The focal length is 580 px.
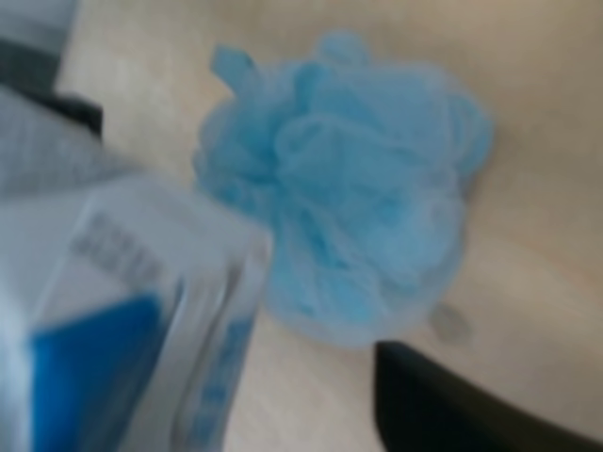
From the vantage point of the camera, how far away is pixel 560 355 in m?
0.20

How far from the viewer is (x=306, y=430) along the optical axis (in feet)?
0.88
